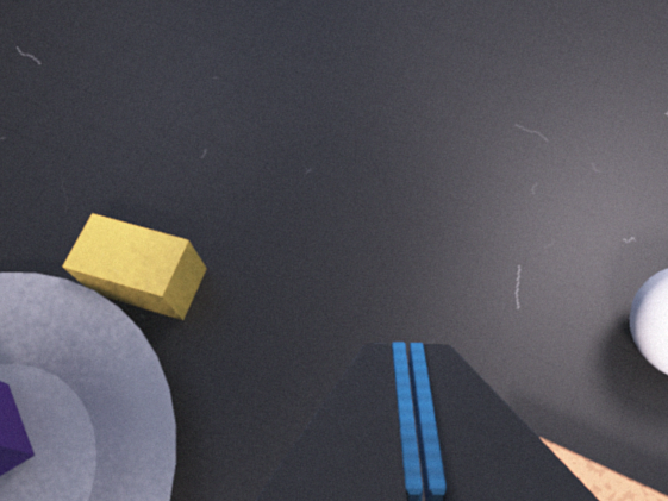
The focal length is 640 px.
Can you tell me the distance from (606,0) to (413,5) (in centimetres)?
9.5

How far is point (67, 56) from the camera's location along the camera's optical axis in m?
0.32

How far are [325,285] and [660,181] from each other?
14.6 centimetres

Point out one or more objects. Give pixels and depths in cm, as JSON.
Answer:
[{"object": "plate", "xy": [66, 412], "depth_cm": 23.7}]

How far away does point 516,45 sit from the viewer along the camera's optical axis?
0.30 m

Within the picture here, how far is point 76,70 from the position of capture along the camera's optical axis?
31.3 centimetres

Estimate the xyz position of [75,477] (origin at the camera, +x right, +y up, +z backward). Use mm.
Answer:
(-90, -79, -227)

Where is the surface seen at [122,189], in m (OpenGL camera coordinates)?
(-0.093, 0.027, -0.281)

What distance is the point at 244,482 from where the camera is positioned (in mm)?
226

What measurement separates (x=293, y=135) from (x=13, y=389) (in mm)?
151

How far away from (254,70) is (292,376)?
5.89 inches

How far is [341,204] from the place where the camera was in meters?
0.27

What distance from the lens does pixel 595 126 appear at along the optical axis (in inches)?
10.88

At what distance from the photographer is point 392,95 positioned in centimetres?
29.2

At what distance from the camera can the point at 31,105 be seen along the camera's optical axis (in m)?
0.30
